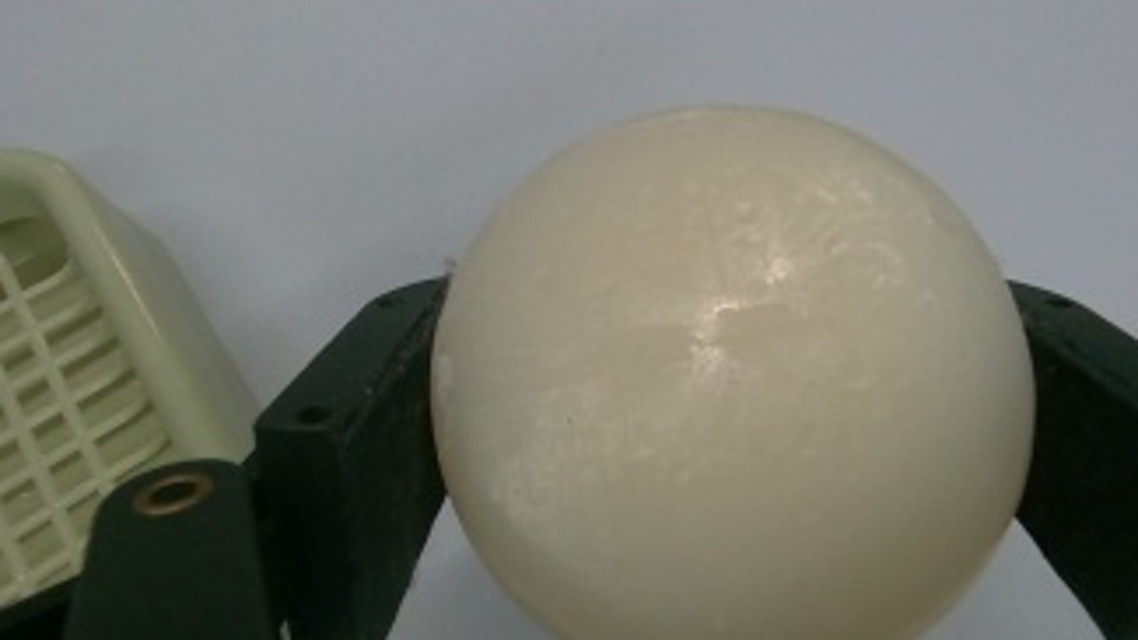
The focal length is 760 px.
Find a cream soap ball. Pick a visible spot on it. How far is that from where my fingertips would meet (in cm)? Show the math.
Where the fingertips would meet: at (698, 334), depth ~ 11.4 cm
Cream soap ball: at (733, 393), depth ~ 6.7 cm
Forward = object depth - fingertip depth = 6.7 - 11.4 = -4.7 cm
Right of the fingertips ~ -0.1 cm
Down from the fingertips ~ 0.2 cm
Distance = sqrt(forward**2 + right**2 + down**2) = sqrt((-4.7)**2 + (-0.1)**2 + 0.2**2) = 4.7 cm
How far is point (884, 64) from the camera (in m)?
0.222
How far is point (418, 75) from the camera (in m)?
0.215
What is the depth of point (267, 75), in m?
0.214
